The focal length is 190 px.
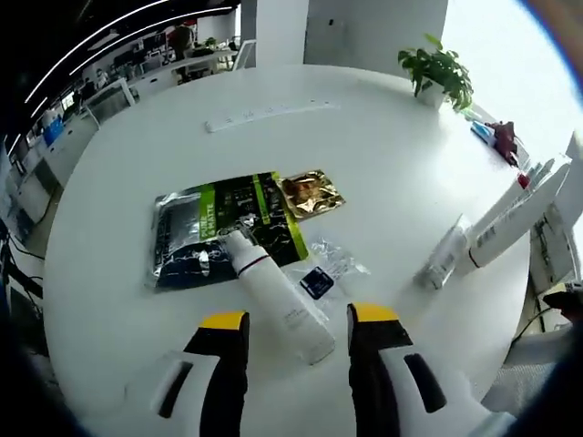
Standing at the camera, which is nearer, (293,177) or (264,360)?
(264,360)

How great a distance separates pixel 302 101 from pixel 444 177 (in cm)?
34.3

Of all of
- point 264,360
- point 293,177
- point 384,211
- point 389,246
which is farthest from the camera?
point 293,177

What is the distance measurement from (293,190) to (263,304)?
5.09 inches

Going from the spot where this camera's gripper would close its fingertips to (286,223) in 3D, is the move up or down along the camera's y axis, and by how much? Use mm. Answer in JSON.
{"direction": "up", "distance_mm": 46}

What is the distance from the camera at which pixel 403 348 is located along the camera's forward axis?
5.3 cm

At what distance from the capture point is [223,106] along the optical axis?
0.363m

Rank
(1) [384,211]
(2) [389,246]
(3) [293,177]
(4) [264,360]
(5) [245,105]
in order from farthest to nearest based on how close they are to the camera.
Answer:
1. (5) [245,105]
2. (3) [293,177]
3. (1) [384,211]
4. (2) [389,246]
5. (4) [264,360]

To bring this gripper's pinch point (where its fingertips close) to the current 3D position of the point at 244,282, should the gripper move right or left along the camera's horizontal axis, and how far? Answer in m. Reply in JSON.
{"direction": "left", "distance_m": 0.034}

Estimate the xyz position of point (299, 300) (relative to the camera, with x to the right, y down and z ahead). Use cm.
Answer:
(0.3, 5.6, 12.2)

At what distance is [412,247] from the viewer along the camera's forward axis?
0.590 feet

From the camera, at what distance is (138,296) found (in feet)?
0.425

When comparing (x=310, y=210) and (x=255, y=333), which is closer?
(x=255, y=333)

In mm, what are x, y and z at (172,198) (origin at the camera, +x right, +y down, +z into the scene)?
(-147, -23, 197)

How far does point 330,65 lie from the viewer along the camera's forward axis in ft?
7.558

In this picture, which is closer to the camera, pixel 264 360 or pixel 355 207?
pixel 264 360

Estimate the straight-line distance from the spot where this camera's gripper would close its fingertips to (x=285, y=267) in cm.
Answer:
3.8

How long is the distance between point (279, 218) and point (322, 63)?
338.5 cm

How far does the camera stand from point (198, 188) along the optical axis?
208mm

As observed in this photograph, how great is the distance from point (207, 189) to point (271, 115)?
216 mm

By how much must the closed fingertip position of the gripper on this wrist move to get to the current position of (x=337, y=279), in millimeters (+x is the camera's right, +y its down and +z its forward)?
(39, 2, 34)

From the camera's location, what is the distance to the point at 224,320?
0.084 metres

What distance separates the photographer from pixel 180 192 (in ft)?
0.669

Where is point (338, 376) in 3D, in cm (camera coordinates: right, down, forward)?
(3.3, 12.2, 10.9)

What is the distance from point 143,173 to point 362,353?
338 millimetres

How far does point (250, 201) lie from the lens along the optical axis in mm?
199

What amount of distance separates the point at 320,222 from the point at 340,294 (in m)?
0.074
